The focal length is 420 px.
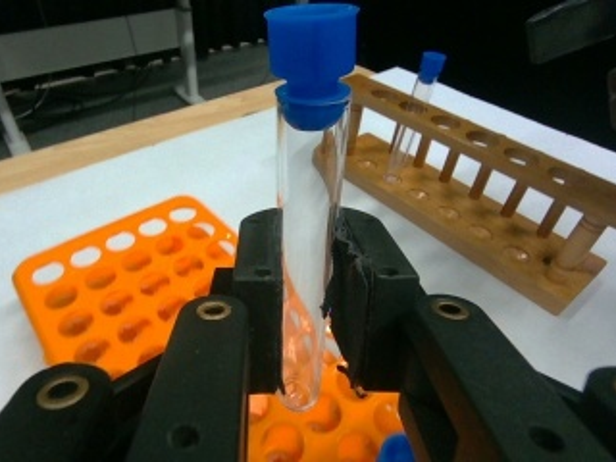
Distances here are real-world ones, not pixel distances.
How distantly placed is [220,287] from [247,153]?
0.359 m

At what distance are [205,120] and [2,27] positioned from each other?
156.7 cm

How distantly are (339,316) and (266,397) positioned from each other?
11.4 cm

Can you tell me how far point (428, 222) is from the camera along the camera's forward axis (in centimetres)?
35.7

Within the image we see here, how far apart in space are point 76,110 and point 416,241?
1.869 metres

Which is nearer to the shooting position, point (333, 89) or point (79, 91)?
point (333, 89)

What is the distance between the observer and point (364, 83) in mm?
374

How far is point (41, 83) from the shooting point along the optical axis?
5.967ft

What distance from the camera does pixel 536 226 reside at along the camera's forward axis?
35.8cm

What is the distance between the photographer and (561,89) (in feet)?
3.047

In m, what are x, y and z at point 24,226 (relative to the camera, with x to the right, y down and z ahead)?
(-0.233, -0.004, 0.321)

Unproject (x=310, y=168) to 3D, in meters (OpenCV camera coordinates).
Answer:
(0.000, -0.011, 0.073)

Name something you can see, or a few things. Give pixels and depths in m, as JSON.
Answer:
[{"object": "orange rack", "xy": [120, 289], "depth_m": 0.224}, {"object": "test tube", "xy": [303, 193], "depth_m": 0.076}]

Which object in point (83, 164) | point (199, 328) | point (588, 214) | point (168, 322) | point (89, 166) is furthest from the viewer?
point (83, 164)

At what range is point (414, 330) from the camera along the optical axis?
0.073 meters

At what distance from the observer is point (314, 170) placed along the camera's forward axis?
7.3 cm

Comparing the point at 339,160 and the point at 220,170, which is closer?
the point at 339,160

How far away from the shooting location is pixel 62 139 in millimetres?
1571
